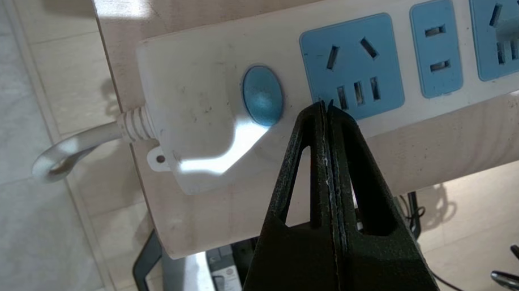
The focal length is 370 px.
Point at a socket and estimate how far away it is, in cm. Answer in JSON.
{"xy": [502, 39], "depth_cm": 13.6}
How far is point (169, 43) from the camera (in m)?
0.116
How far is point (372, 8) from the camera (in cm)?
12.3
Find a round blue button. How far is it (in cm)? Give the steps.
Location: (262, 95)
Edges: (259, 65), (266, 126)
Apparent size = sqrt((266 - 259)^2 + (126 - 65)^2) = 61 px
Actual size ≈ 2.0 cm
Depth = focal length * actual size / apparent size = 370 * 2.0 / 61 = 12.1 cm
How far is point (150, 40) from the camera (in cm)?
11.7
